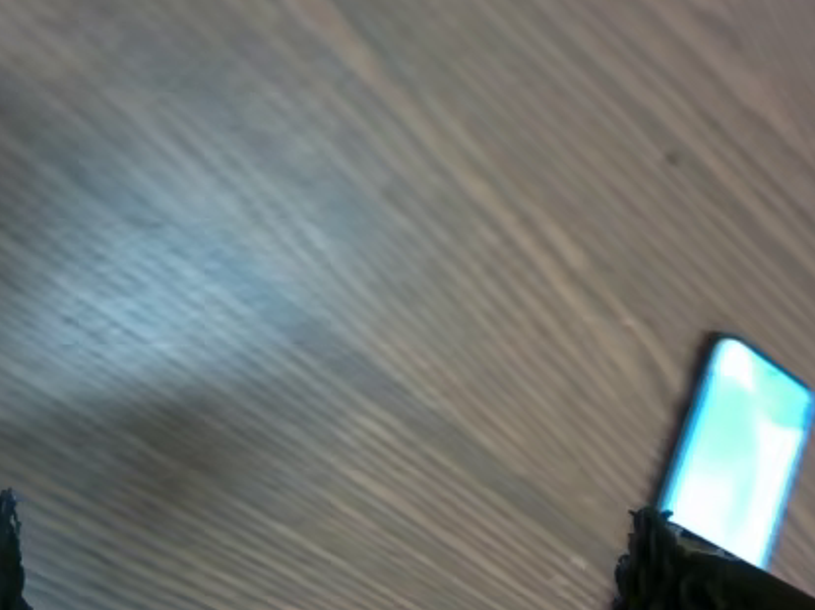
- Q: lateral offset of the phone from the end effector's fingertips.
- About 167 millimeters right, I think.
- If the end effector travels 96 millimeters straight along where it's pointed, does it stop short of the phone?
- yes
